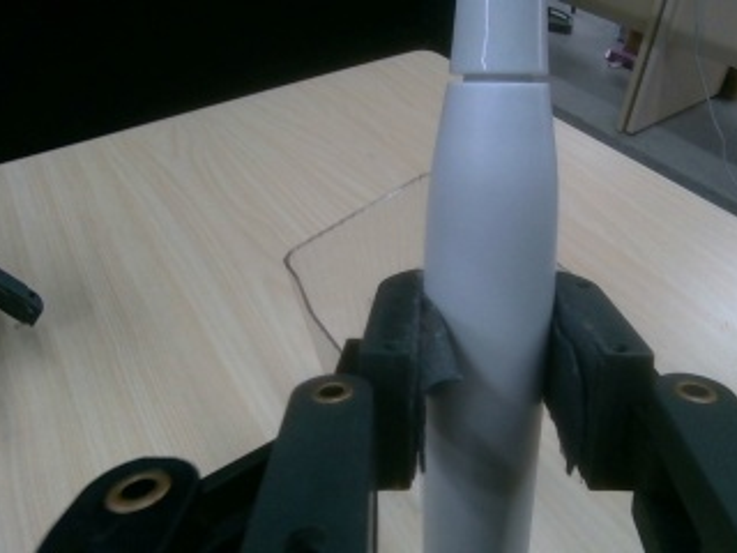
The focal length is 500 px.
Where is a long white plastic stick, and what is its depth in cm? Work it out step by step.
Position in the image: (489, 247)
Edge pixels: (424, 273), (553, 279)
Apparent size = sqrt((553 - 424)^2 + (279 - 273)^2) = 129 px
True size: about 2.3 cm
Depth = focal length * true size / apparent size = 500 * 2.3 / 129 = 8.9 cm
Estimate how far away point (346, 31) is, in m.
0.675
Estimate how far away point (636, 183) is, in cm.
46.8
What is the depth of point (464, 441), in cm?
9.6
